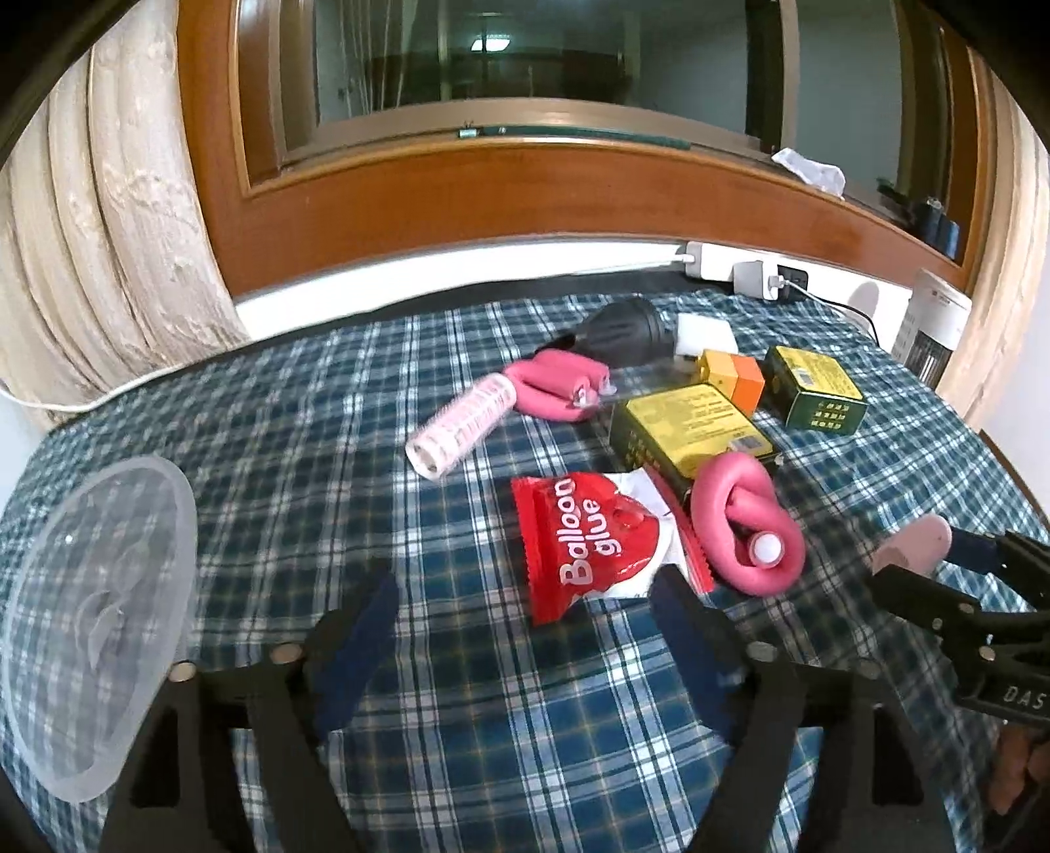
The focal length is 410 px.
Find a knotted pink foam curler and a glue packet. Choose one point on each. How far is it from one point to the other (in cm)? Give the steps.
Knotted pink foam curler: pixel (734, 487), depth ≈ 15.6 cm
Glue packet: pixel (596, 534), depth ≈ 15.4 cm
Offset across the image ≈ 6.4 cm
Depth offset = 15.6 - 15.4 = 0.2 cm
Straight-line distance = √(offset across the image² + depth offset²) = √(6.4² + 0.2²) = 6.4 cm
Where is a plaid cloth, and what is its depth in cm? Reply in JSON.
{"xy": [501, 733], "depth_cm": 11.9}
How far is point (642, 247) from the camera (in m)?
0.41
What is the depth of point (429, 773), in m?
0.11
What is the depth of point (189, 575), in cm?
12.5
